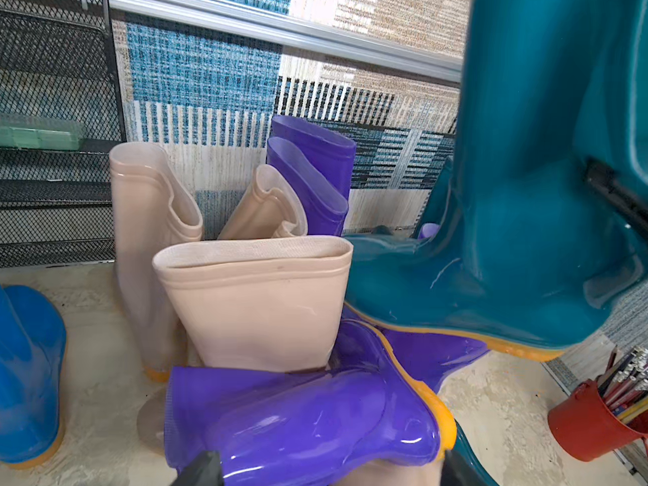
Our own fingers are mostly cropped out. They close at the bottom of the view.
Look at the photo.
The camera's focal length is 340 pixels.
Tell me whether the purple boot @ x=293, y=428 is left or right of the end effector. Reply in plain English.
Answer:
The purple boot @ x=293, y=428? left.
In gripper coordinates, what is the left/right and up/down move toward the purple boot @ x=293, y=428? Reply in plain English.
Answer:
Move the gripper 0.029m left and 0.119m down.
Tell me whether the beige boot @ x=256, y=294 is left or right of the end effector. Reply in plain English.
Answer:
The beige boot @ x=256, y=294? left.
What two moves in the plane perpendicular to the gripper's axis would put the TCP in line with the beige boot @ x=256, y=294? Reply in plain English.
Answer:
The gripper should go 0.069m left and 0.063m down.
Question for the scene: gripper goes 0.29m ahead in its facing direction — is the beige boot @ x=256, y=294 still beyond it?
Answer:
No
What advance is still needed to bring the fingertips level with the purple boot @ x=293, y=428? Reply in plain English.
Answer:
Approx. 0.114m.
